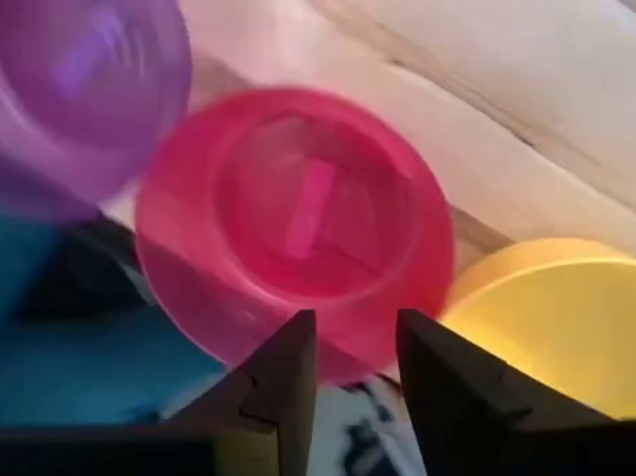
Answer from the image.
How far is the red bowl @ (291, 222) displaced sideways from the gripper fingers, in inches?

1.0 left

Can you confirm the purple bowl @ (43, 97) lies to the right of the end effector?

no

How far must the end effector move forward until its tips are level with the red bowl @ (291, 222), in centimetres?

10.4

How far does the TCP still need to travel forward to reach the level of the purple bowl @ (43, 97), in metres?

0.122

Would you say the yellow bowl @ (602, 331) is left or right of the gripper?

right

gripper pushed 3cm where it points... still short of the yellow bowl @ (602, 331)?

yes

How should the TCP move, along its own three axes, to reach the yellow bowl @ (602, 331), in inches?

4.5 right, 1.9 down, 3.1 forward

